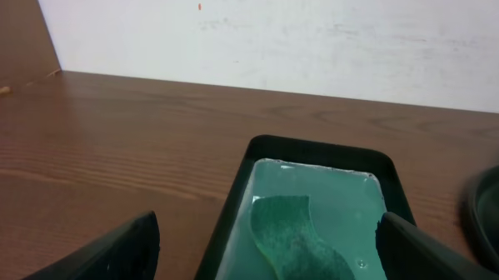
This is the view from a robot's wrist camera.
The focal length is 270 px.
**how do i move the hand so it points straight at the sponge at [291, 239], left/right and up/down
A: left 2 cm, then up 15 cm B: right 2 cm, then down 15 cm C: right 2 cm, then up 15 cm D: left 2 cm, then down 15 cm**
B

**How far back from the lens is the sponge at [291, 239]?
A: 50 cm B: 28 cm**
B

